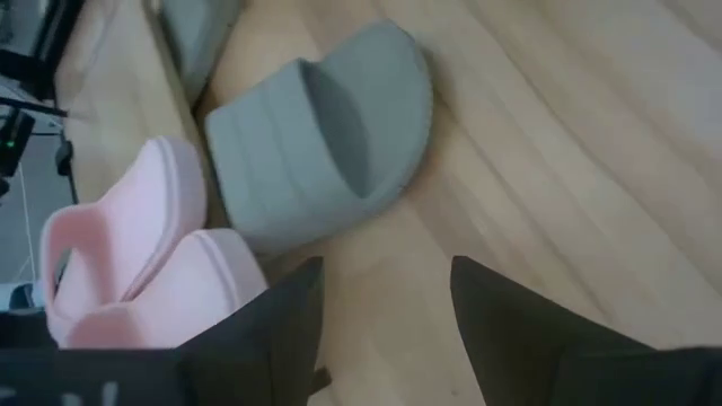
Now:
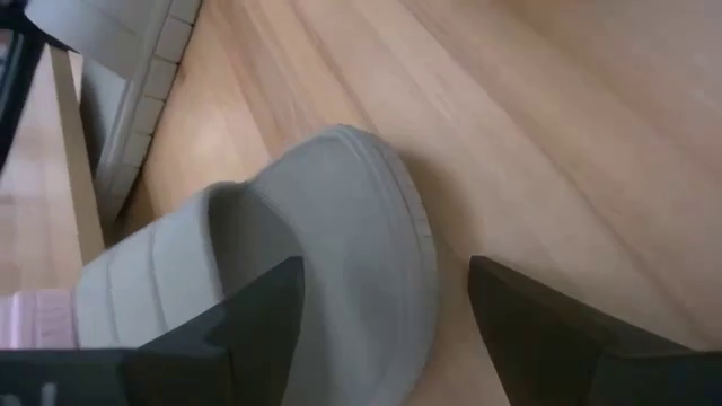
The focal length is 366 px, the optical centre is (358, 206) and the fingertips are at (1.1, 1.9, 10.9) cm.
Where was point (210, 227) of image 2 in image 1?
[305, 82]
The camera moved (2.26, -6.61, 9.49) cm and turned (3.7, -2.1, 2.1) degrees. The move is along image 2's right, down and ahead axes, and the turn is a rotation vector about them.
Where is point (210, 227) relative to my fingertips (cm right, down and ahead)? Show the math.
Match in image 1: (305, 82)
Lens distortion: small
Without the rotation = (305, 82) rotated by (-3.7, 2.1, -2.1) degrees = (316, 110)
Shift in y = 110 - 227 = -117 px
Pixels from centre = 110 - 206 = -96 px
Depth = (focal length * move down - pixels from centre * move ahead) / shift = (366 * (-6.61) - (-96) * 9.49) / (-117) = (-2419.26 - (-911.04)) / (-117) = -1508.22 / (-117) = 12.9 cm
Right of the camera = (x - centre x) * depth / focal length = (210 - 358) * 12.9 / 366 = -5.2 cm
Down from the camera = (y - centre y) * depth / focal length = (227 - 206) * 12.9 / 366 = 0.7 cm
Offset = (right, down, depth) - fingertips = (-5.2, 0.7, 12.9) - (1.1, 1.9, 10.9) = (-6.3, -1.2, 2.0) cm
Would closing now pinch that exact spot? no
